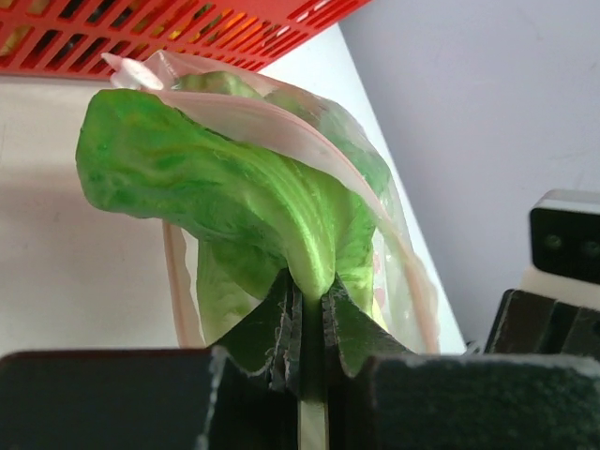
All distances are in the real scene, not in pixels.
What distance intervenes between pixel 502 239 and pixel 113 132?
679 mm

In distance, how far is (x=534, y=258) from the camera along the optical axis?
21.4cm

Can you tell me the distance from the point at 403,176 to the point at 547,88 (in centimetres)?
27.3

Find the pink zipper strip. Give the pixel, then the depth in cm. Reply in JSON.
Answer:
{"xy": [263, 121], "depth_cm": 12.7}

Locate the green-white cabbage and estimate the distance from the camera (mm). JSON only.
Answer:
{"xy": [226, 183], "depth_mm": 123}

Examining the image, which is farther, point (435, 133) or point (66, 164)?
point (435, 133)

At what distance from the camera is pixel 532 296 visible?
196 mm

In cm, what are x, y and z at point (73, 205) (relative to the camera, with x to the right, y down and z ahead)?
(-14.0, -1.2, 25.2)

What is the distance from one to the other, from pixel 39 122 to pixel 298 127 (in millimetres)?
211

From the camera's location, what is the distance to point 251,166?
121mm

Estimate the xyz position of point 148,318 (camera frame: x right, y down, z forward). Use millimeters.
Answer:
(-97, 59, 258)

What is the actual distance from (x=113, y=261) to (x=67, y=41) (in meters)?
0.132

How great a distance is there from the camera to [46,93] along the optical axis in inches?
10.52

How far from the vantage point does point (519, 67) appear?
25.38 inches

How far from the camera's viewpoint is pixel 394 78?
0.764m

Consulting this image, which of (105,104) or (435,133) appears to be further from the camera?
(435,133)

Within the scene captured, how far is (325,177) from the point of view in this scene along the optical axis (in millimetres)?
132

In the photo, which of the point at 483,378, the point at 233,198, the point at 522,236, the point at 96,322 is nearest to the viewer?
the point at 483,378

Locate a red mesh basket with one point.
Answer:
(131, 32)

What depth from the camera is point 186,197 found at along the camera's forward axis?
0.130 meters
